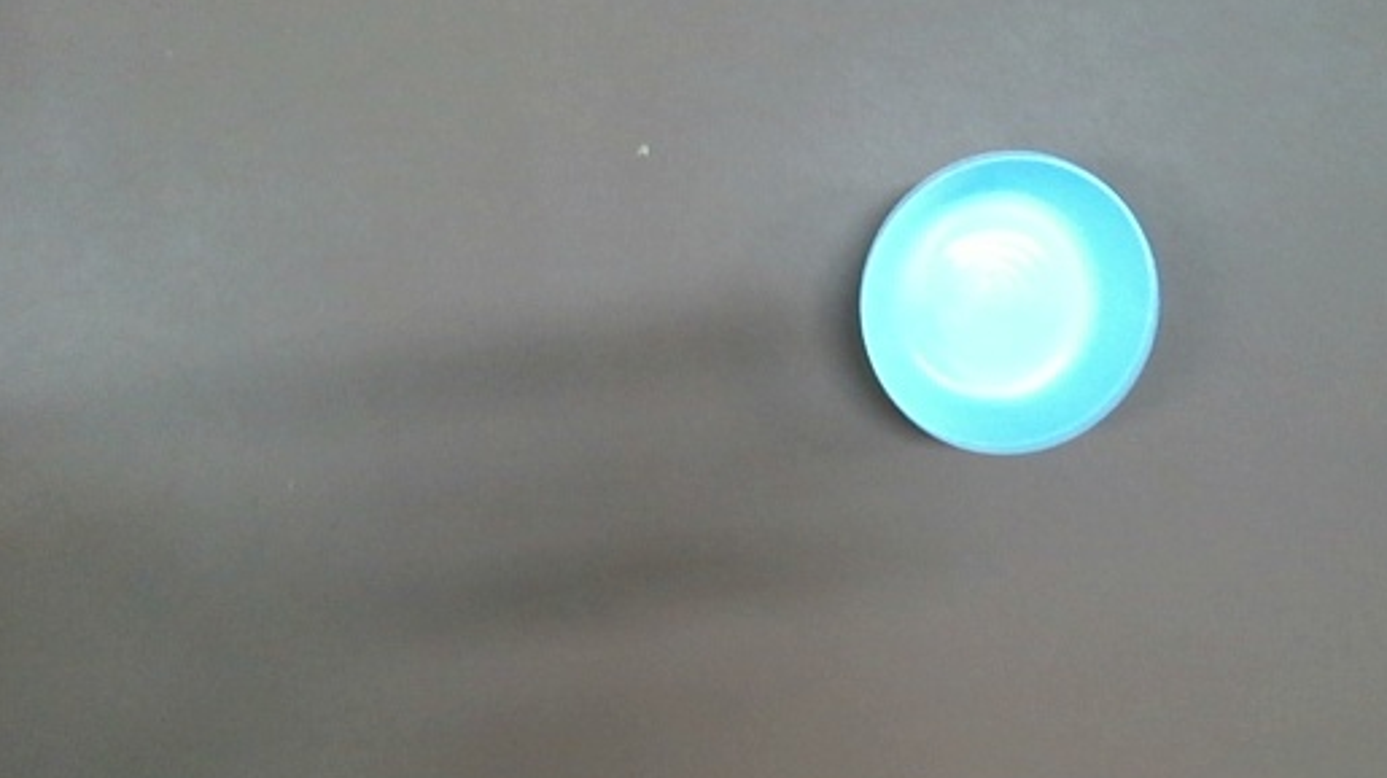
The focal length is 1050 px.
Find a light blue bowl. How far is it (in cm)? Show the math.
Pixel: (1008, 275)
Edges: (875, 370), (1142, 236)
Size in pixels = sqrt((1142 - 875)**2 + (370 - 236)**2) = 299 px
True size ~ 12.3 cm
Distance from the camera = focal length * true size / size in pixels = 1050 * 12.3 / 299 = 43.2 cm
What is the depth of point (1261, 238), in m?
0.45
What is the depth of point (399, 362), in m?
0.48
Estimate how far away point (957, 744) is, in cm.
51.5
